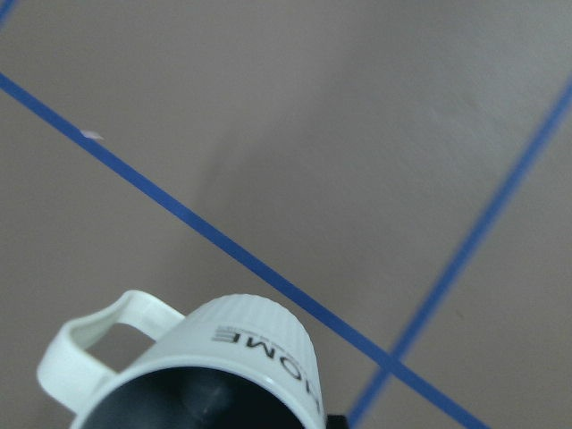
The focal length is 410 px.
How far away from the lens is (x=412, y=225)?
0.290 metres

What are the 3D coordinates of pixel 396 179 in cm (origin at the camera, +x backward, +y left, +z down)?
(-29.3, -7.7, -2.4)

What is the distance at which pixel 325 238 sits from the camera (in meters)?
0.294

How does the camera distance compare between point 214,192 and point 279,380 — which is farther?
point 214,192

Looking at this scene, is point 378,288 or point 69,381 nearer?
point 69,381

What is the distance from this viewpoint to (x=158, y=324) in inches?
7.16

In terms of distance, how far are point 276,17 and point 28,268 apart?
10.34 inches

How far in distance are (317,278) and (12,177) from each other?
0.242 m

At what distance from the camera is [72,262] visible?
305mm

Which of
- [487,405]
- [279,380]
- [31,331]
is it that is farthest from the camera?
[31,331]

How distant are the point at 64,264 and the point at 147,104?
5.28 inches

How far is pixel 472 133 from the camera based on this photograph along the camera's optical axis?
11.47 inches

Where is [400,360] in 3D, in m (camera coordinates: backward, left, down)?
(-0.285, -0.078, 0.102)

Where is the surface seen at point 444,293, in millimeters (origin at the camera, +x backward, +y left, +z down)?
(-285, -109, 56)

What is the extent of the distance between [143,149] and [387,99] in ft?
0.598

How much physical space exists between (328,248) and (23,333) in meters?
0.233

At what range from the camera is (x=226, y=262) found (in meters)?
0.297

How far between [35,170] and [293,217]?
19.8cm

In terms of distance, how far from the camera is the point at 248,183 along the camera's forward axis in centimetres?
30.0

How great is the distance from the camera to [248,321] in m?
0.147

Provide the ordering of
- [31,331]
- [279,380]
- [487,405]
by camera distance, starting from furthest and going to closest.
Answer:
[31,331] → [487,405] → [279,380]

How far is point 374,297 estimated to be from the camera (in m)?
0.289
